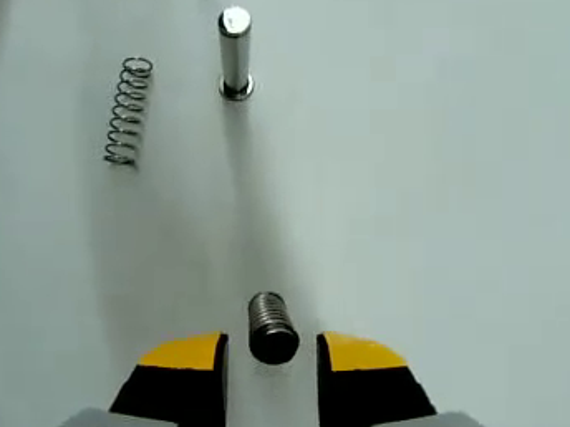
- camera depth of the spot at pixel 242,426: 15.3 cm
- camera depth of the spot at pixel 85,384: 14.4 cm
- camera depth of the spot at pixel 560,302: 17.9 cm
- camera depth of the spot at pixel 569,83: 19.2 cm
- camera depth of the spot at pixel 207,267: 15.6 cm
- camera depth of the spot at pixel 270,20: 16.6 cm
